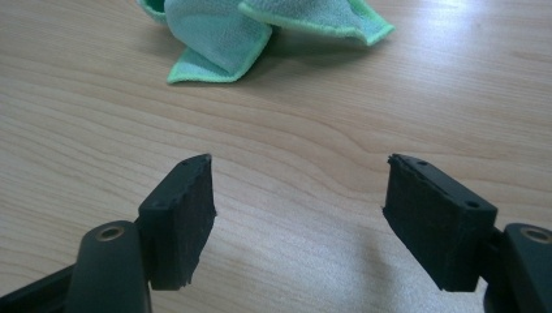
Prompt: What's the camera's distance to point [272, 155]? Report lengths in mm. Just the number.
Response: 150

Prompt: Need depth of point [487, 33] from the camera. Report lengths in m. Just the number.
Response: 0.197

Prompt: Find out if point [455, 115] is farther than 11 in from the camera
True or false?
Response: False.

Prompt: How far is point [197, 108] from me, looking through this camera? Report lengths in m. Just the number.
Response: 0.176

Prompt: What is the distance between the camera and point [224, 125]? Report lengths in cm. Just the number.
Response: 16.6

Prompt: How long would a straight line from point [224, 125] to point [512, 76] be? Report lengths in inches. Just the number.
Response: 6.9

